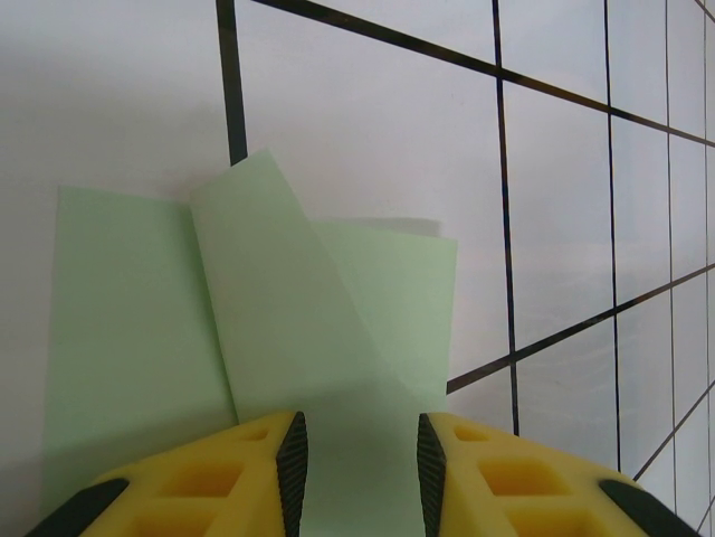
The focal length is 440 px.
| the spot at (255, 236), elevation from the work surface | 0 mm |
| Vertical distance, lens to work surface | 83 mm |
